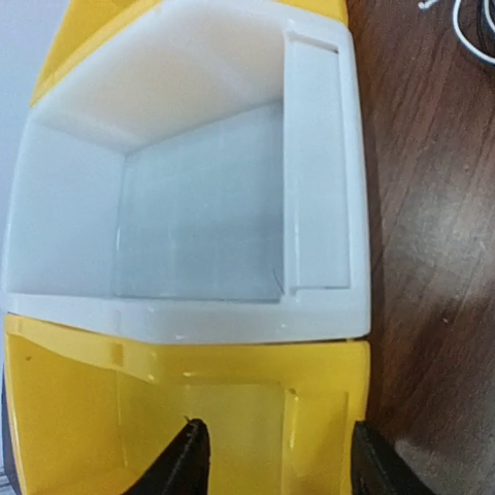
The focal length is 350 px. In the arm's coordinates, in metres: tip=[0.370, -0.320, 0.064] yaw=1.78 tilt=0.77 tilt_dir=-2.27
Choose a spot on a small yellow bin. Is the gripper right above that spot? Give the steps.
Small yellow bin: pixel (246, 402)
Spot straight below the gripper: (288, 433)
Gap right in the picture ≈ -0.046 m
Gap up in the picture ≈ -0.006 m (as if seen from straight overhead; perspective puts the point's pixel above the landing spot)
Picture right, in the arm's axes = (cos(yaw), sin(yaw)) = (cos(1.78), sin(1.78)) = (-0.208, 0.978)
Picture up, in the arm's axes = (-sin(yaw), cos(yaw)) = (-0.978, -0.208)
Move = gap right × picture right + gap up × picture up = -0.046 × (-0.208, 0.978) + (-0.006) × (-0.978, -0.208) = (0.015, -0.044) m
Goal = tip + move = (0.370, -0.320) + (0.015, -0.044) = (0.385, -0.364) m
Length of the move = √(0.015² + (-0.044)²) = 0.046 m
Lined up (within 0.02 m)? 0.046 ≥ 0.02, so no
